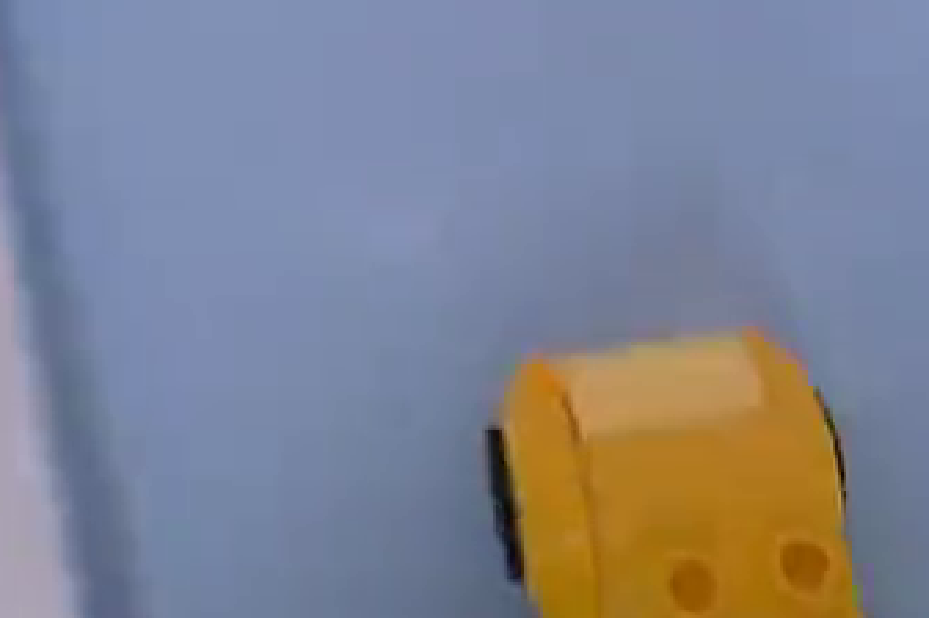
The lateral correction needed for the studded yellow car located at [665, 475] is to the right.
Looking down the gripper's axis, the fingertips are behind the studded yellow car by 0.049 metres.
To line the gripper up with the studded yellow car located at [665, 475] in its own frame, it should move 0.028 metres to the right and 0.032 metres down.
